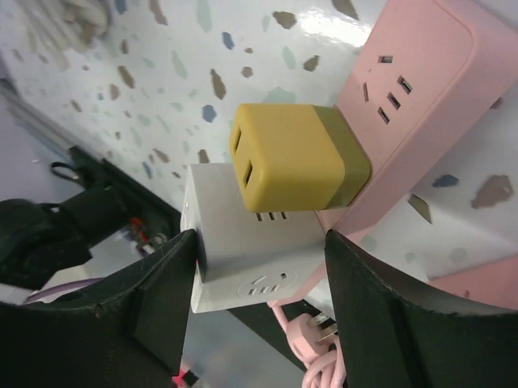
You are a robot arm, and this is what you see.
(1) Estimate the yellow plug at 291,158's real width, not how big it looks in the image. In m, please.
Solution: Close to 0.052 metres.
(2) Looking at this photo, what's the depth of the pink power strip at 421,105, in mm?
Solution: I'd estimate 101 millimetres.
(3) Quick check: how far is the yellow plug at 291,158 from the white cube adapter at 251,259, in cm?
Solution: I'd say 4.8 centimetres.
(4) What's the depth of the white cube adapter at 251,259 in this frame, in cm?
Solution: 13.4 centimetres from the camera.
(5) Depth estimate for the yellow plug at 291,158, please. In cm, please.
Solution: It's roughly 11.1 centimetres from the lens.
